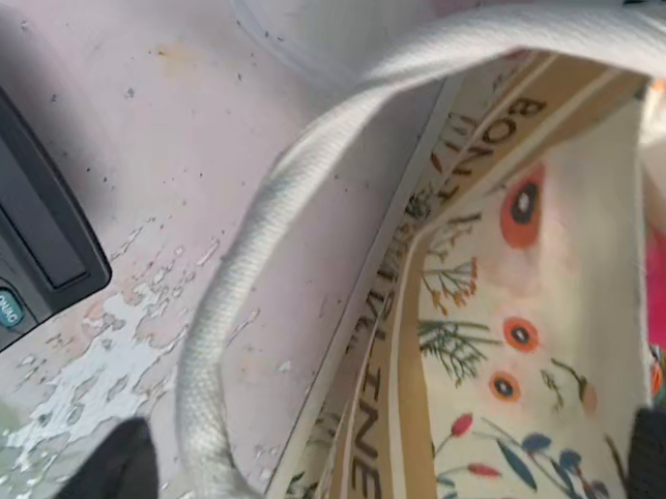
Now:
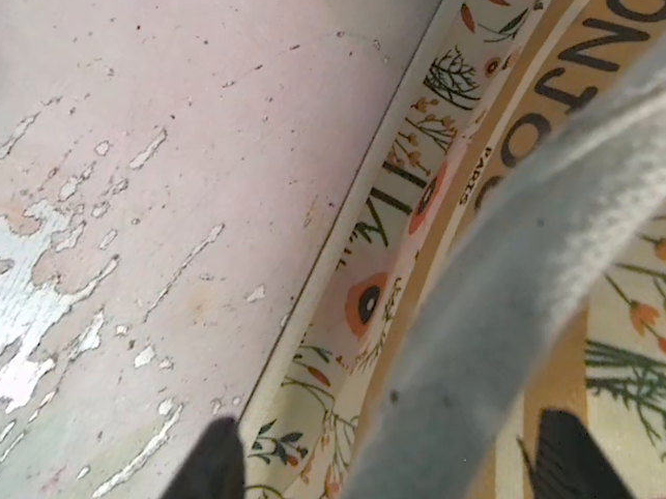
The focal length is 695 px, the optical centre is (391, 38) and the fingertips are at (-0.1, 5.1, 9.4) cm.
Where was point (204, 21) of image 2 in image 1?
[241, 170]
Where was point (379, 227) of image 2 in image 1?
[375, 318]
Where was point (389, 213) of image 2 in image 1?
[380, 306]
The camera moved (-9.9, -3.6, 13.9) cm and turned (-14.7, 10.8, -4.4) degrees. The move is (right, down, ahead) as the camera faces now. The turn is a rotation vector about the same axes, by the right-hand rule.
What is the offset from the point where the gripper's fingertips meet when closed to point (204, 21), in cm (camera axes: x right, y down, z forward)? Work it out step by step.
In image 1: (241, 170)
Lens distortion: small
Corrected for the turn = (241, 170) rotated by (14.7, -10.8, 4.4) degrees = (96, -25)
Disparity in x = 96 - 204 = -108 px
Pixels from centre = 96 - 391 = -295 px
Depth = (focal length × move right - pixels from centre × move ahead) / disparity = (695 × (-9.9) - (-295) × 13.9) / (-108) = (-6880.5 - (-4100.5)) / (-108) = -2780 / (-108) = 25.7 cm
Right of the camera = (x - centre x) × depth / focal length = (204 - 391) × 25.7 / 695 = -6.9 cm
Down from the camera = (y - centre y) × depth / focal length = (21 - 38) × 25.7 / 695 = -0.6 cm
Offset = (right, down, depth) - fingertips = (-6.9, -0.6, 25.7) - (-0.1, 5.1, 9.4) = (-6.8, -5.7, 16.3) cm
Would closing now pinch that exact spot? no
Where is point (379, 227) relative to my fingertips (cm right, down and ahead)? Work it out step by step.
In image 1: (375, 318)
Lens distortion: small
Corrected for the turn = (375, 318) rotated by (14.7, -10.8, 4.4) degrees = (233, 123)
Disparity in x = 233 - 379 = -146 px
Pixels from centre = 233 - 391 = -158 px
Depth = (focal length × move right - pixels from centre × move ahead) / disparity = (695 × (-9.9) - (-158) × 13.9) / (-146) = (-6880.5 - (-2196.2)) / (-146) = -4684.3 / (-146) = 32.1 cm
Right of the camera ≈ -0.6 cm
Down from the camera ≈ 8.1 cm
Offset = (right, down, depth) - fingertips = (-0.6, 8.1, 32.1) - (-0.1, 5.1, 9.4) = (-0.5, 3.0, 22.7) cm
Would closing now pinch that exact spot? no
